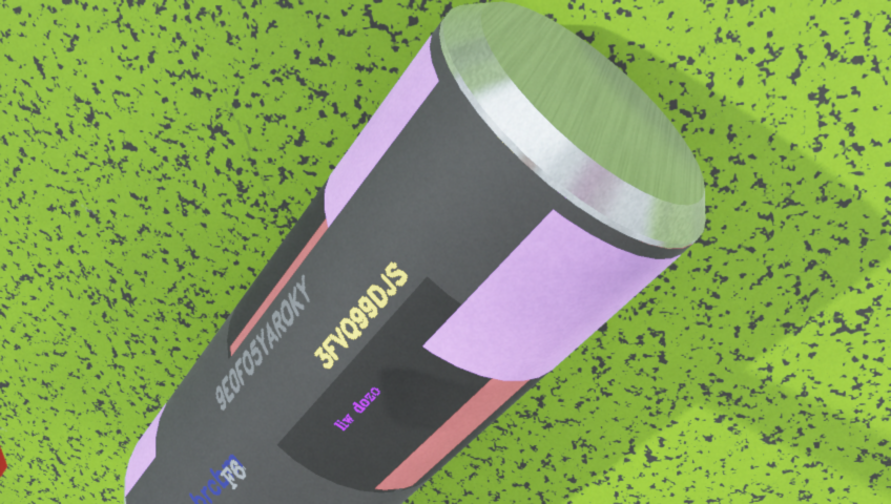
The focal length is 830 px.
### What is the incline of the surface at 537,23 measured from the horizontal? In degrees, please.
About 90 degrees.

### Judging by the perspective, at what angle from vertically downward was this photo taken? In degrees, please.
About 33 degrees.

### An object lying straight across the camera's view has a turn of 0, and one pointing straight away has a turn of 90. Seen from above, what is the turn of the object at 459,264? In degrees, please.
About 55 degrees.

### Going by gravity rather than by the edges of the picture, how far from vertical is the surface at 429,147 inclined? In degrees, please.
About 50 degrees.

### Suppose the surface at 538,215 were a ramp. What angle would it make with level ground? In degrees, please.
About 0 degrees.

